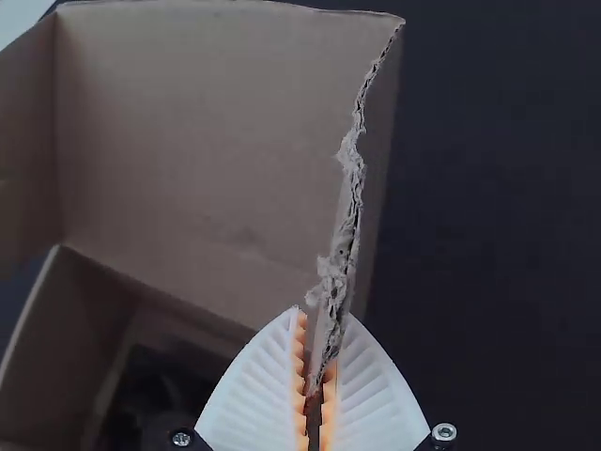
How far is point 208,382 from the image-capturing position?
27.9cm

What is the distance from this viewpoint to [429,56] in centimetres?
36.4

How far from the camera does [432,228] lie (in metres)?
0.302

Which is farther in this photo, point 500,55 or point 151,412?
point 500,55

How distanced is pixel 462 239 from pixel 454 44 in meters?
0.169

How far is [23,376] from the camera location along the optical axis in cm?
23.0

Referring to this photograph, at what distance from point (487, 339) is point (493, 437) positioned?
0.056m

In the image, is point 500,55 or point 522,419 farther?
point 500,55

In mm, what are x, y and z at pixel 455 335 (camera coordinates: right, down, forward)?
(81, 54, 270)

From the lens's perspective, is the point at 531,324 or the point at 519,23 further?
the point at 519,23

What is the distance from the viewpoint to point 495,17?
37.3cm

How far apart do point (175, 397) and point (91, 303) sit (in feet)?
0.240

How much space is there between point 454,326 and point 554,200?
0.106 metres

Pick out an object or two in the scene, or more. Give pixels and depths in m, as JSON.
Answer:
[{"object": "fan", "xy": [155, 398], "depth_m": 0.280}]

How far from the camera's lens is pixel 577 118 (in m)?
0.314

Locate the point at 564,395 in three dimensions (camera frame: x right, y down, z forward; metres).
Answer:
(0.142, 0.087, 0.239)

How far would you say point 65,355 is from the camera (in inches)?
10.24

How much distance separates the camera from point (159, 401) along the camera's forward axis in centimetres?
27.9
